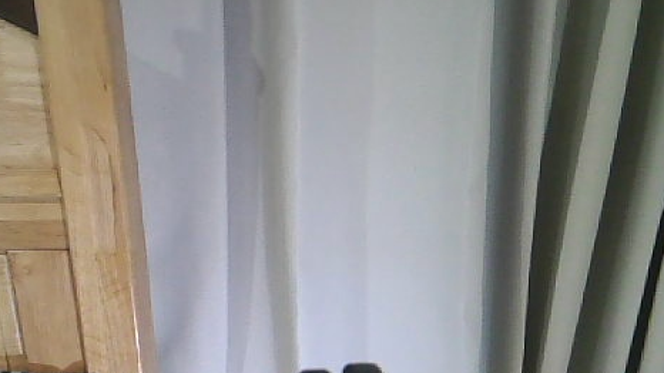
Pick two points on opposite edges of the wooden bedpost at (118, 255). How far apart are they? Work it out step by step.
Real size ≈ 7.3 cm
Endpoints: (70, 260), (144, 253)
Size in pixels = √((144 − 70)² + (260 − 253)²) = 74 px
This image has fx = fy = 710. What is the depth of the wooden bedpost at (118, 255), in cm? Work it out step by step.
Depth = focal length × real size ÷ size in pixels = 710 × 7.3 ÷ 74 = 70.0 cm
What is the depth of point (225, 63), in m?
0.792
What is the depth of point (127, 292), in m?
0.731
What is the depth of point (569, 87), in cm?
88.4
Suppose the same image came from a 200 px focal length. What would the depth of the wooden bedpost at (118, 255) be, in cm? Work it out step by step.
Depth = focal length × real size ÷ size in pixels = 200 × 7.3 ÷ 74 = 19.7 cm
